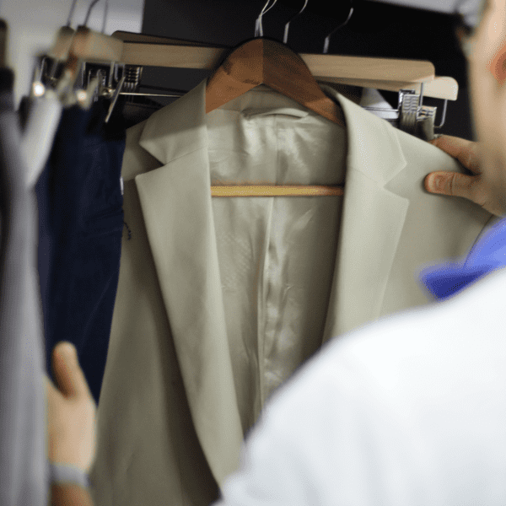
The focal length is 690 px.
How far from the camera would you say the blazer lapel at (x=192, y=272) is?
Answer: 72.9cm
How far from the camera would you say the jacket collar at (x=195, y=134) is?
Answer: 73.3cm
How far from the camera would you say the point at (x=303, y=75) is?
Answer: 74.0cm
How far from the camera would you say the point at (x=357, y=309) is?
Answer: 75.4cm
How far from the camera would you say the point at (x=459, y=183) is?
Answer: 75.7cm
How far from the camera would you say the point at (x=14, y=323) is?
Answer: 51.8cm
